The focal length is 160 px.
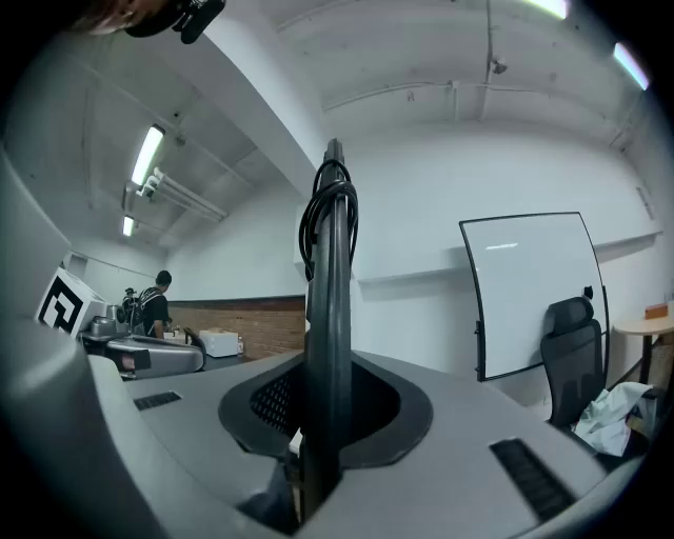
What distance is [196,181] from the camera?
5.842 feet

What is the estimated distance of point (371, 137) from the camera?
1.400m

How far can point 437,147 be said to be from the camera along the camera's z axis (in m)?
1.083

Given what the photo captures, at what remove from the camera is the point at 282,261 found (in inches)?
57.25

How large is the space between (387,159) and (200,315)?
3308 millimetres

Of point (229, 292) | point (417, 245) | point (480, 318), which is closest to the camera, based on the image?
point (480, 318)

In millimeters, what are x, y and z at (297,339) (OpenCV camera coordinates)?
(-338, 626, 1358)

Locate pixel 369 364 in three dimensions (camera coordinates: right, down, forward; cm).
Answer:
(2.0, 5.6, 8.5)

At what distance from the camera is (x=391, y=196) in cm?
114.5

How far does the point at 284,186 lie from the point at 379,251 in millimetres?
1444

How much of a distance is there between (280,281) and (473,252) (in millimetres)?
1450

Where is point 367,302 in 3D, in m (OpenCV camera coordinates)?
(0.243, 0.243, 1.178)

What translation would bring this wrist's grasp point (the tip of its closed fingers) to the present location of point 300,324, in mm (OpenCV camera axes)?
(-302, 438, 1276)

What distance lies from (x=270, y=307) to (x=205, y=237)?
203.2 cm

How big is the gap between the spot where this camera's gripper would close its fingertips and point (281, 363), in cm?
3.3

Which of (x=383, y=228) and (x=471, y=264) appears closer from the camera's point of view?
(x=471, y=264)

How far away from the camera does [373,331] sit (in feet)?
3.633

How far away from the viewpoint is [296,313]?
1.427 m

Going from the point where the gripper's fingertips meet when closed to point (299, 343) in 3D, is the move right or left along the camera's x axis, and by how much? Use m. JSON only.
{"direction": "left", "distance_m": 0.309}

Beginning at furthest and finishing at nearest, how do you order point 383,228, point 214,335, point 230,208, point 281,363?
point 230,208
point 214,335
point 383,228
point 281,363

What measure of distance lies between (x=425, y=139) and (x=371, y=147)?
549 millimetres

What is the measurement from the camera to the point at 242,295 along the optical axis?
5.159ft

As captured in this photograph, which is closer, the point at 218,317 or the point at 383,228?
the point at 383,228

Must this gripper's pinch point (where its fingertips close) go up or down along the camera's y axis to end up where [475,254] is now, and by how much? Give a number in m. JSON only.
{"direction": "up", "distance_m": 0.143}

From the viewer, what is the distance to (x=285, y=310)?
1.483 m

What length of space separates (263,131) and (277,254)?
1.056 m

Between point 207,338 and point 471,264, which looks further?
point 207,338
